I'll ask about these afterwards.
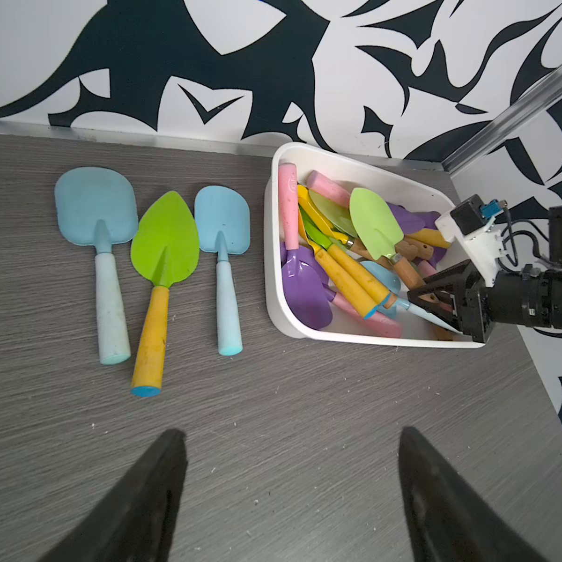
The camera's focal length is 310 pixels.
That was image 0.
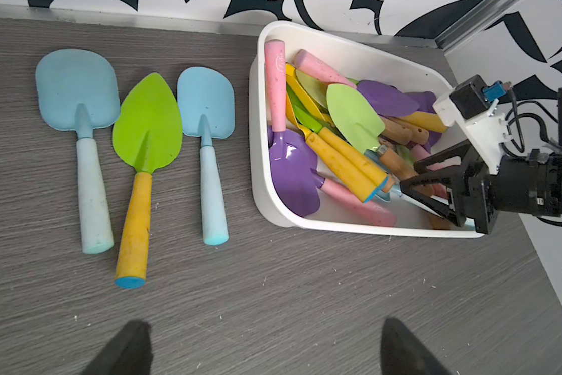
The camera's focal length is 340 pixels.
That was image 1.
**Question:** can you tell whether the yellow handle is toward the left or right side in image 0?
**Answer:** Left

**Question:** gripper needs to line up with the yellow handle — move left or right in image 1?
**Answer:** Left

